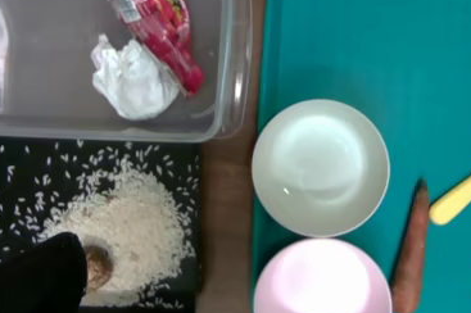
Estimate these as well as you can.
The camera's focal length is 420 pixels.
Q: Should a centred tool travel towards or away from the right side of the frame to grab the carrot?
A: towards
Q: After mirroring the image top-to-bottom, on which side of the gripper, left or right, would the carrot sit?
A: right
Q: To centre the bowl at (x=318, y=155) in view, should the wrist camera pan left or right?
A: right
